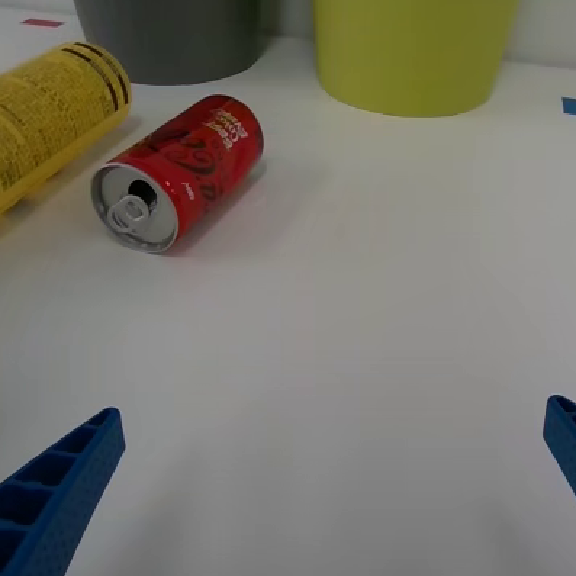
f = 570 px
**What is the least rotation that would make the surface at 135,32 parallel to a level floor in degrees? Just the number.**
82

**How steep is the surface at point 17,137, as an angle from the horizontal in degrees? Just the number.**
67

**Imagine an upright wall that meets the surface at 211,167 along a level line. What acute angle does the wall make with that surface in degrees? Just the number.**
25

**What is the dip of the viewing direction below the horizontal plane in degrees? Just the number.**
41

